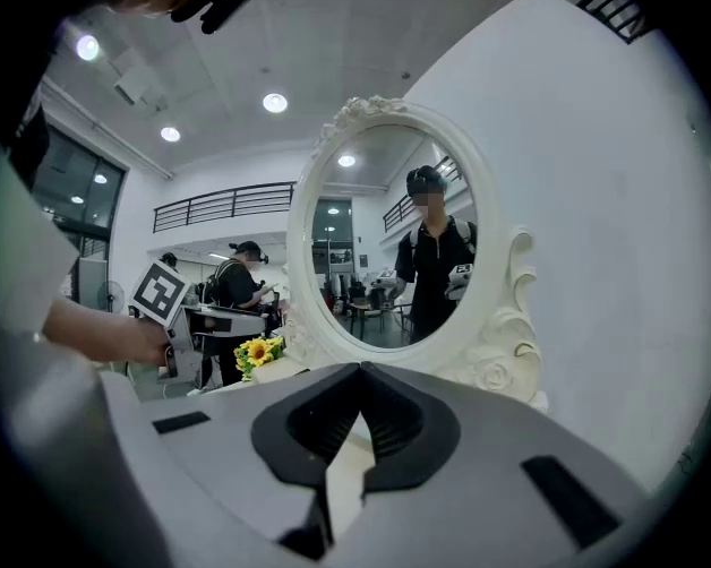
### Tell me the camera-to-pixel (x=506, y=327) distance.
approx. 21.1 centimetres

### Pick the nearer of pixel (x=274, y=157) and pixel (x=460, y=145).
pixel (x=460, y=145)

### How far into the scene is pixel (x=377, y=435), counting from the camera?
approx. 8.3 centimetres

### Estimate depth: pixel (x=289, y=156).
approx. 376.7 centimetres

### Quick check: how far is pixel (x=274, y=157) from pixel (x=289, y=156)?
approx. 39.9 centimetres

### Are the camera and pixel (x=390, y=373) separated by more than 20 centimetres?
no

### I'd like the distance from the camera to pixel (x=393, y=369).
approx. 9.5 centimetres

